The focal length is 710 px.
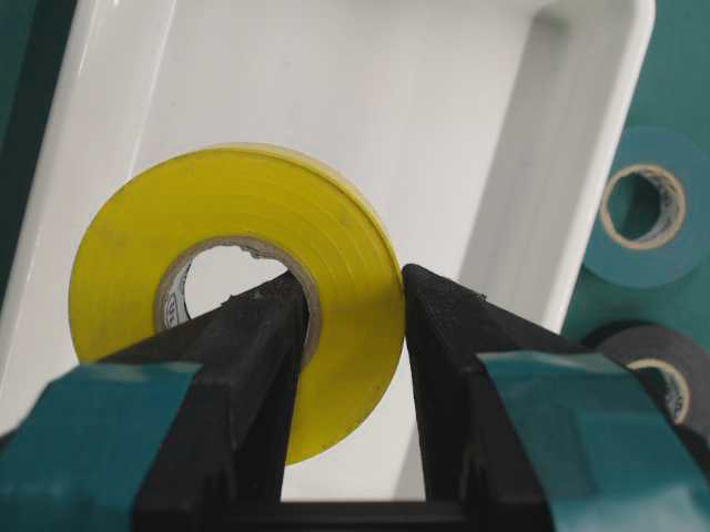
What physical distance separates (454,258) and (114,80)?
0.170 metres

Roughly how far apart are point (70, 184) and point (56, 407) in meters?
0.220

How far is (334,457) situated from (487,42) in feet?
0.675

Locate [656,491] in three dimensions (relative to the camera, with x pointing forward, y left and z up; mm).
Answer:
(86, -38, -28)

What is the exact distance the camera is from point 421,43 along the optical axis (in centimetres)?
32.2

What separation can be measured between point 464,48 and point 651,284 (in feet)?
0.444

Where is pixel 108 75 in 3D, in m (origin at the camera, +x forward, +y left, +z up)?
(0.298, 0.100, 0.078)

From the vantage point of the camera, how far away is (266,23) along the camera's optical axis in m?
0.322

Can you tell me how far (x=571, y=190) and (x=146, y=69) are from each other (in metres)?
0.195

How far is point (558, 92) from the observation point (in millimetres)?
319

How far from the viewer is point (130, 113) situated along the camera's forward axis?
0.317 meters

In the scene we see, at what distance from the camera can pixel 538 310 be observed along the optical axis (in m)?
0.128

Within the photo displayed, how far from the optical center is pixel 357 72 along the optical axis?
323 millimetres

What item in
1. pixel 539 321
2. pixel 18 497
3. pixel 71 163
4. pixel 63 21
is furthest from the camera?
pixel 63 21

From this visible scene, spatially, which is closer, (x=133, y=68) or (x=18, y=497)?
(x=18, y=497)

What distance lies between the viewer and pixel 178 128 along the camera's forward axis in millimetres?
326

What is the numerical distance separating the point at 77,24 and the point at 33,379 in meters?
0.222

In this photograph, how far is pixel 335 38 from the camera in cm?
32.2

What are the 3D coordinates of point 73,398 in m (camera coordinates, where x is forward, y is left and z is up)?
(0.096, 0.037, -0.019)

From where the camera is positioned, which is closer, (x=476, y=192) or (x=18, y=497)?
(x=18, y=497)

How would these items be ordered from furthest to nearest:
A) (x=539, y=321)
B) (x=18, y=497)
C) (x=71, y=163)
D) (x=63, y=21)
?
1. (x=63, y=21)
2. (x=71, y=163)
3. (x=539, y=321)
4. (x=18, y=497)

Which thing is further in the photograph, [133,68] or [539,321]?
[133,68]

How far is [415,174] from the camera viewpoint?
32.6 centimetres
